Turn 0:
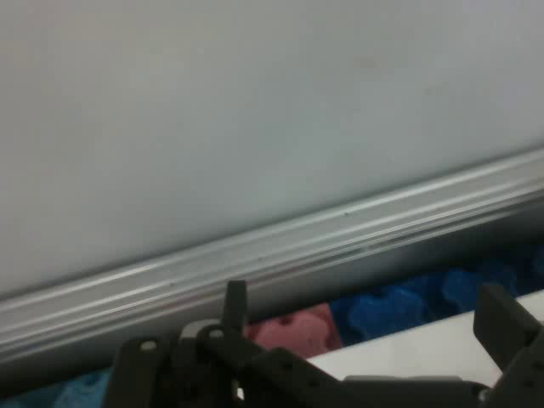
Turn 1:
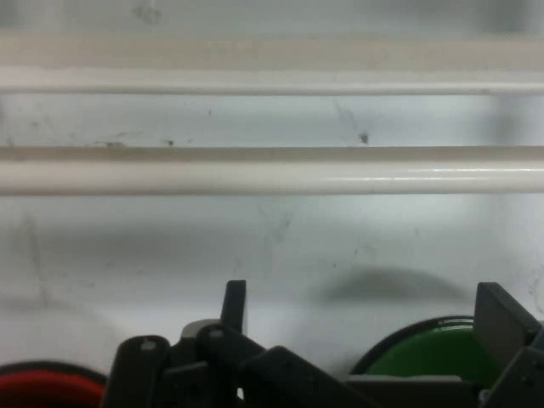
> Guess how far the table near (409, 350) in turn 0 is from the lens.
The table near (409, 350) in turn 0 sits about 53.4 centimeters away.
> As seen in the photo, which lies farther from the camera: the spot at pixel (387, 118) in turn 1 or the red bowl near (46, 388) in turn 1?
The spot at pixel (387, 118) in turn 1 is farther.
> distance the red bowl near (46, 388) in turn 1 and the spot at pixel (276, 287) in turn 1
14.4 centimeters or so.
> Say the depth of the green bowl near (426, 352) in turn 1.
The green bowl near (426, 352) in turn 1 sits about 30.1 centimeters away.
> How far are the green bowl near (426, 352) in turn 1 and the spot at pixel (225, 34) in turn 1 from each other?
About 25.4 centimeters apart.
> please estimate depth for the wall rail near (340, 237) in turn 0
The depth is 60.1 centimeters.
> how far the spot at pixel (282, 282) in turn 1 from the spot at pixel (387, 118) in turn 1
Approximately 14.0 centimeters.
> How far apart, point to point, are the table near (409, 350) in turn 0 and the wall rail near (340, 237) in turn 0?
The distance is about 14.4 centimeters.
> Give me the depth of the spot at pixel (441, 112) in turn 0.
55.8 centimeters.
